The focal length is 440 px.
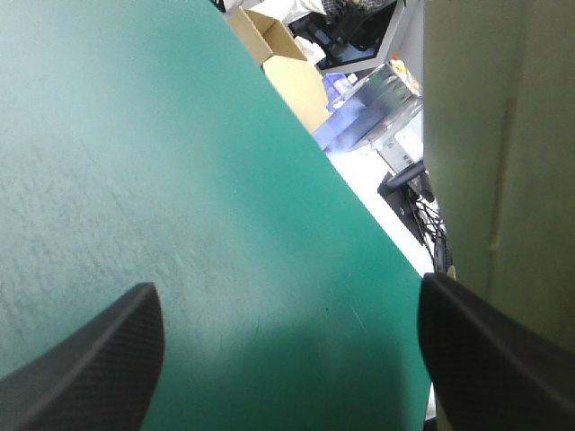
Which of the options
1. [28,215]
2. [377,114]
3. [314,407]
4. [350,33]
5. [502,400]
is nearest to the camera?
[502,400]

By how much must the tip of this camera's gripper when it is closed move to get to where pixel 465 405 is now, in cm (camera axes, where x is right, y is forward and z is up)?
(3.6, -2.7, -1.3)

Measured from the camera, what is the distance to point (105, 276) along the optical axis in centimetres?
35.7

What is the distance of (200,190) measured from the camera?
515 mm

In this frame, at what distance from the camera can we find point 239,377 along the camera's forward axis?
1.300 feet

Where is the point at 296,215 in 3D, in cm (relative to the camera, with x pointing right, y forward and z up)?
(1.8, 65.3, -3.2)

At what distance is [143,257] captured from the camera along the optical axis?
396 millimetres

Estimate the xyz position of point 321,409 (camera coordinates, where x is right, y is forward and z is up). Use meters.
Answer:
(0.037, 0.449, -0.217)

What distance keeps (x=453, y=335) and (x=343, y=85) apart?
215.9 centimetres

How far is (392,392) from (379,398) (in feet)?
0.11

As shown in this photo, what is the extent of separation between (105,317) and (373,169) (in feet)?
5.13

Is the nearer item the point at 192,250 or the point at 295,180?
the point at 192,250

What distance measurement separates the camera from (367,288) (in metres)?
0.68

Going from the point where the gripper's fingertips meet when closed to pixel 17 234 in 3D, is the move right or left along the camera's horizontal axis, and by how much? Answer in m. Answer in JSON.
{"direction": "left", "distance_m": 0.194}

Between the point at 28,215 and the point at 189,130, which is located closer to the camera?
the point at 28,215

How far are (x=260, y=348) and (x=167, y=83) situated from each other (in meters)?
0.37

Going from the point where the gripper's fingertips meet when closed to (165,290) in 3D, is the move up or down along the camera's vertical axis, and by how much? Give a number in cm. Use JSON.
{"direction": "down", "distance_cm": 5.4}

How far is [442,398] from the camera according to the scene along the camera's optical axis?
103mm

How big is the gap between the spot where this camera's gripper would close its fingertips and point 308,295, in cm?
44.4

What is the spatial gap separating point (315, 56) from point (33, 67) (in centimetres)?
181.3

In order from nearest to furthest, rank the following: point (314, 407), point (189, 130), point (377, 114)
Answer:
point (314, 407), point (189, 130), point (377, 114)

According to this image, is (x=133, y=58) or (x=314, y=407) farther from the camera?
(x=133, y=58)

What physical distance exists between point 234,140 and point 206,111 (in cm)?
5.6

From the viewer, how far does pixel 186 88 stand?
63.3 cm

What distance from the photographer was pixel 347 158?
1521 mm

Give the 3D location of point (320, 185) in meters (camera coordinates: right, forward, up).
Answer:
(0.065, 0.786, 0.014)

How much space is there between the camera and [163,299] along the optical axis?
38.6 cm
